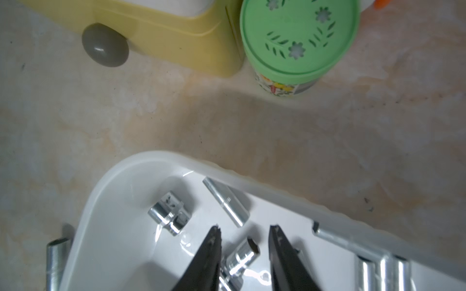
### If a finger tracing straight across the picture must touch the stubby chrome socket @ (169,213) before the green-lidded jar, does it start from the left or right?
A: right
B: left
B

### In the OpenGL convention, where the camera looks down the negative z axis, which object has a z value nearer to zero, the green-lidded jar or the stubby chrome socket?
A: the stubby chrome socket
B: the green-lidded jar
B

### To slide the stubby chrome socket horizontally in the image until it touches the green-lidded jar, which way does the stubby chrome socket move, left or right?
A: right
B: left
A

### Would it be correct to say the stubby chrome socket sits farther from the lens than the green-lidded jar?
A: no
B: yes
B

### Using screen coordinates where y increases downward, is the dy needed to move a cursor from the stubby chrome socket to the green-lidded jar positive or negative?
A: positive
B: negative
B

